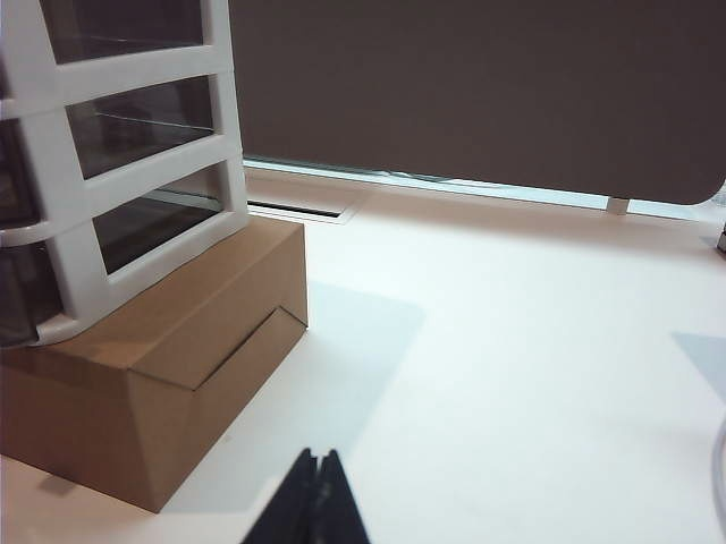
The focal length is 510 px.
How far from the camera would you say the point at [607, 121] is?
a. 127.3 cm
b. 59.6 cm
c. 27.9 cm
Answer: b.
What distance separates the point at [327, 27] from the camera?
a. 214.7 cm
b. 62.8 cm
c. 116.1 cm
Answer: b.
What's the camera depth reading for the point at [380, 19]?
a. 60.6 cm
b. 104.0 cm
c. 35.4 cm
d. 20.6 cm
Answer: a.
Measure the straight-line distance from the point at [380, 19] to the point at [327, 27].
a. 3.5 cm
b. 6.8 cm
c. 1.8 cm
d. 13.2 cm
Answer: b.
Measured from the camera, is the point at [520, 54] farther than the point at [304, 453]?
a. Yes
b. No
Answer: a.
